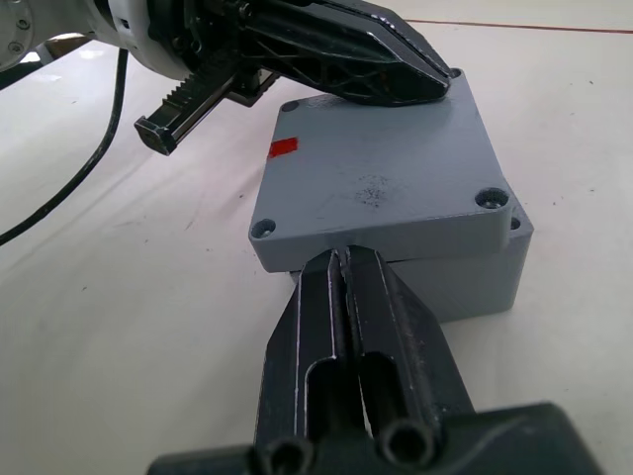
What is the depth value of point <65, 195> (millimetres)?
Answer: I'd say 210 millimetres.
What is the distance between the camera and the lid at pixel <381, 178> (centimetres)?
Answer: It's roughly 10.8 centimetres from the lens.
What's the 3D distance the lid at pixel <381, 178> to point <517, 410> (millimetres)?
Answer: I'd say 71 millimetres.
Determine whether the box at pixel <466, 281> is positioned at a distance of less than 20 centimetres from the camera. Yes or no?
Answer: Yes.
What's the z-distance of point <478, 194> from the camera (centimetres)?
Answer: It's about 9.6 centimetres away.
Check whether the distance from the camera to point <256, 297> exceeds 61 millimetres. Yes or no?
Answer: Yes.
